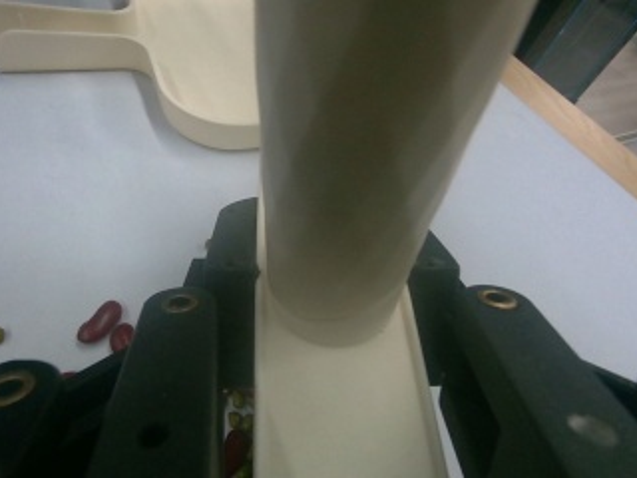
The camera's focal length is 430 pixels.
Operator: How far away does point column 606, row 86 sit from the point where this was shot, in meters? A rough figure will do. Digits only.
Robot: 2.26
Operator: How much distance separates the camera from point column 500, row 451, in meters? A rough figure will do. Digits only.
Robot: 0.06
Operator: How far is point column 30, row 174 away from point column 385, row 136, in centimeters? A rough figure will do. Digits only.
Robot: 17
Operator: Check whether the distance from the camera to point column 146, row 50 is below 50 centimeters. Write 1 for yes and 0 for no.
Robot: 1
